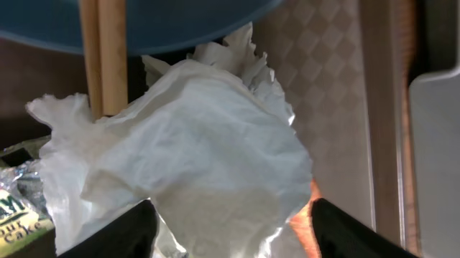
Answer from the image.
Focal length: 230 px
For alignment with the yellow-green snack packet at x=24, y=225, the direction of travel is left.
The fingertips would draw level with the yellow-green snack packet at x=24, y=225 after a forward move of 0.019 m.
